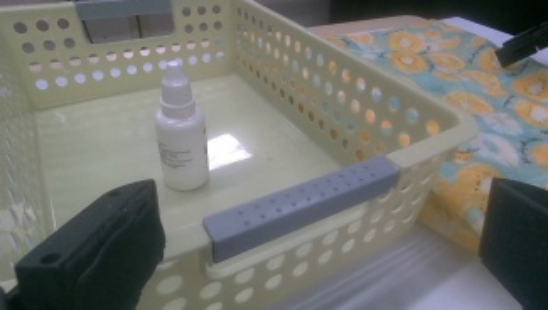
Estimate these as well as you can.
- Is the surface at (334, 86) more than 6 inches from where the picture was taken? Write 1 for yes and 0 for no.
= 1
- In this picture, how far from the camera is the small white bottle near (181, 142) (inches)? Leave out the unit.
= 8.9
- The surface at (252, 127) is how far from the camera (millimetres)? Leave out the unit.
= 322
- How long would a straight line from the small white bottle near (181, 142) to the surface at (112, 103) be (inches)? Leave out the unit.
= 6.1
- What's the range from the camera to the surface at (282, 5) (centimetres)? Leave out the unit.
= 176.1
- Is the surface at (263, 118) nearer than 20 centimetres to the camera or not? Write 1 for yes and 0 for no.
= 0
